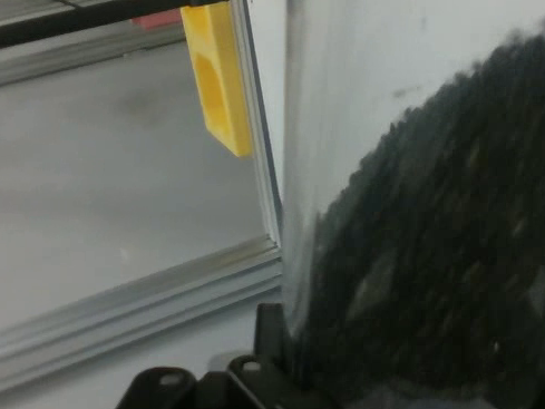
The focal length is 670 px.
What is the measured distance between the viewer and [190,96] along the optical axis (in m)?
1.879

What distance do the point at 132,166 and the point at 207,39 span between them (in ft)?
2.118

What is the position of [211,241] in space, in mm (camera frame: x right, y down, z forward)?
(-109, 65, 1190)

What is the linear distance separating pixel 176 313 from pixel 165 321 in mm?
19

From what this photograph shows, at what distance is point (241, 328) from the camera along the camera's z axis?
939mm

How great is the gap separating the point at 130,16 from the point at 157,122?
103.0cm

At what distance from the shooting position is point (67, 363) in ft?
2.962

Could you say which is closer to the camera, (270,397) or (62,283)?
(270,397)

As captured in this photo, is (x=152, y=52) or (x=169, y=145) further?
(x=152, y=52)

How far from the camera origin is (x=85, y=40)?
2453 millimetres

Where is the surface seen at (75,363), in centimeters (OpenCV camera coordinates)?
(-26.5, 21.5, 91.0)

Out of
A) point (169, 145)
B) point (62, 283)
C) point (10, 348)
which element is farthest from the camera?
point (169, 145)

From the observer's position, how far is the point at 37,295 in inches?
43.86

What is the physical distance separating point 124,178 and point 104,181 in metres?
0.044

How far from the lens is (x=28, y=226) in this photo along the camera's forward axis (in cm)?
133.0

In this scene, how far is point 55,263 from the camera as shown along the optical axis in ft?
3.918

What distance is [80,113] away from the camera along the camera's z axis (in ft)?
6.179
